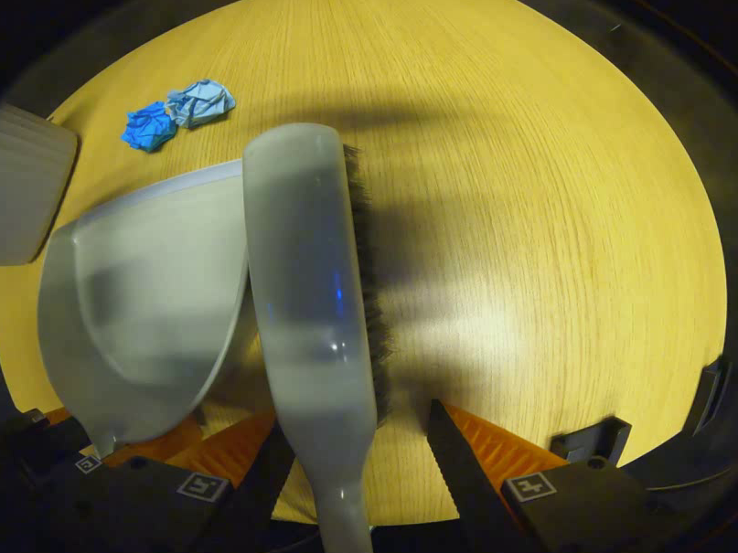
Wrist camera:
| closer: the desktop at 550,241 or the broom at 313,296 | The broom. |
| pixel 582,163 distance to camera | 13.0 centimetres. |
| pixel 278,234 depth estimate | 8.0 centimetres. |
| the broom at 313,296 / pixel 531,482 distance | 9.3 centimetres. |
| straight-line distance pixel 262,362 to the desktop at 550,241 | 16.4 centimetres. |
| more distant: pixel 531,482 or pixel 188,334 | Pixel 188,334. |
